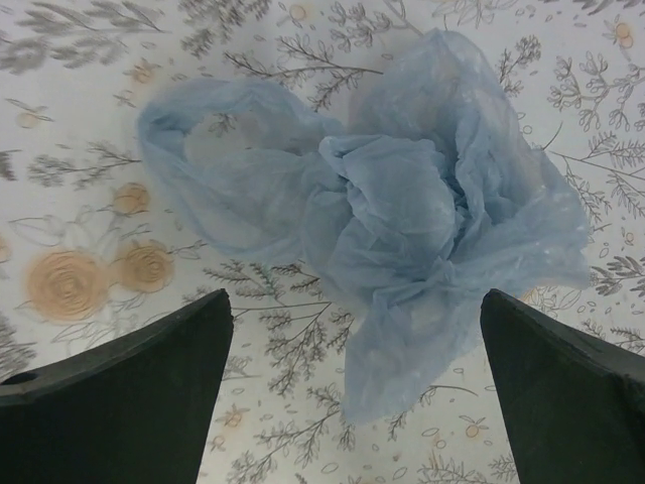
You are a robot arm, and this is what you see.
| front-most of the spot at pixel (252, 66), the pale-blue trash bag at (400, 212) | the pale-blue trash bag at (400, 212) |
| greater camera distance (the spot at pixel (143, 57), the spot at pixel (208, 390)) | the spot at pixel (143, 57) |
| lens-to-spot at pixel (497, 360) distance | 5.1 inches |
| 3D dist the pale-blue trash bag at (400, 212) to the spot at pixel (615, 206) | 7.7 inches |
| estimated 3D distance, the spot at pixel (252, 66) to the spot at pixel (208, 390) | 7.6 inches |
| the spot at pixel (237, 167) → the spot at pixel (143, 57) length | 3.1 inches |
| the spot at pixel (615, 206) camera depth | 11.2 inches |
